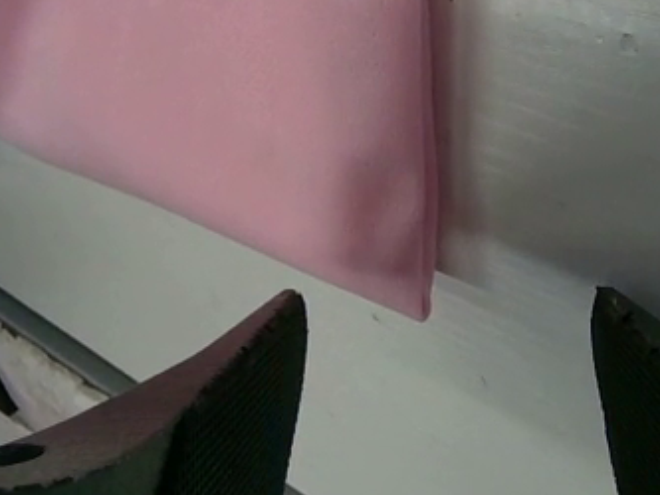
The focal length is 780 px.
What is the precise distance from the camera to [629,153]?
0.125 meters

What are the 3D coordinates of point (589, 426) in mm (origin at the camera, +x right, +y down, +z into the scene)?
(57, 39, 167)

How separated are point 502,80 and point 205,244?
131 mm

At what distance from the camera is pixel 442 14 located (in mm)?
137

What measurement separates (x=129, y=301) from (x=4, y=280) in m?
0.119

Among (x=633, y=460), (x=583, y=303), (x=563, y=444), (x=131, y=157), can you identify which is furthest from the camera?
(x=131, y=157)

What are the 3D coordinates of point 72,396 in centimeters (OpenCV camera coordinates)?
(-11.5, 6.7, 38.2)

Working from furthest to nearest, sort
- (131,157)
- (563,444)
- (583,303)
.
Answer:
(131,157), (563,444), (583,303)

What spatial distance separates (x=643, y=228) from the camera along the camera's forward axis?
130 mm

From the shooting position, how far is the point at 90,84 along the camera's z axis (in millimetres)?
212

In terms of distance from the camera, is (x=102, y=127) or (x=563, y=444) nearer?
(x=563, y=444)

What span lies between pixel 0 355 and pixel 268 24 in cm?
31.8

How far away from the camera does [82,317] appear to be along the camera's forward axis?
1.152 ft

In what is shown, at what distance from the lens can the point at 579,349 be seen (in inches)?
6.18

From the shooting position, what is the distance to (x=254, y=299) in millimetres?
241

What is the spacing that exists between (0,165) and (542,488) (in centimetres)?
24.2

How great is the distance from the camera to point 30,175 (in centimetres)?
30.9

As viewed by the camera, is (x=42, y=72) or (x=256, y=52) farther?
(x=42, y=72)

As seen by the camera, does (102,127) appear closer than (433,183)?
No

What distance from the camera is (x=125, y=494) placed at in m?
0.072

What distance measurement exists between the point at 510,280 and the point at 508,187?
23mm

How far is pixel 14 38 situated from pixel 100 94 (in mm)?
32

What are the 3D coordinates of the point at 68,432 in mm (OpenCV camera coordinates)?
(-28, 20, 90)
